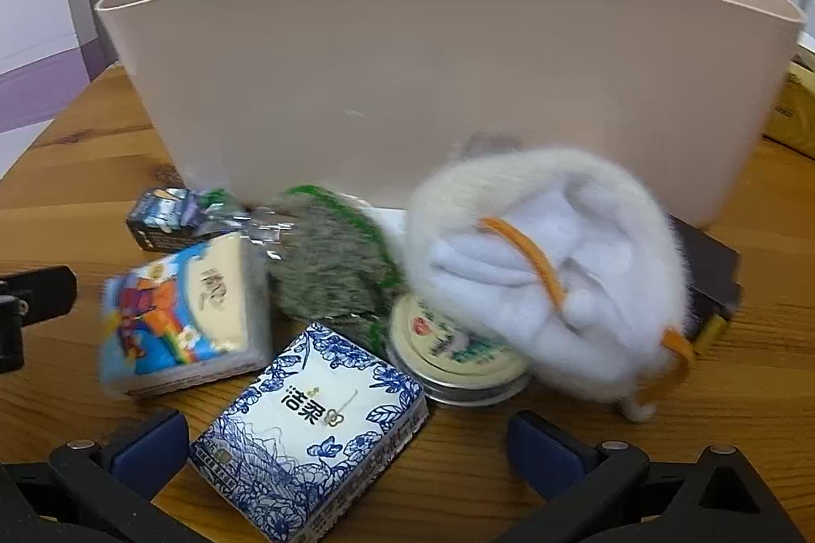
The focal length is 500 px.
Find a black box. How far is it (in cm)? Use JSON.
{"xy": [711, 274], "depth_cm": 14.6}
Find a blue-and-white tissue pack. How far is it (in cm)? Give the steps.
Position in the image: (309, 431)
Edge pixels: (238, 510), (379, 358)
Span in pixels = √((379 − 238)² + (510 − 358)²) = 207 px
True span ≈ 5.8 cm
Distance from the camera = focal length × true span / span in pixels = 500 × 5.8 / 207 = 14.0 cm
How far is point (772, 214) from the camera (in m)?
0.201
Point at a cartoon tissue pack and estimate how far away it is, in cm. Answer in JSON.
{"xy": [180, 316], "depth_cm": 16.4}
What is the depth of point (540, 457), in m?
0.111
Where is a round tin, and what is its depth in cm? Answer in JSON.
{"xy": [449, 357], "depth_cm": 15.5}
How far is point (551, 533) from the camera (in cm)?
6.3
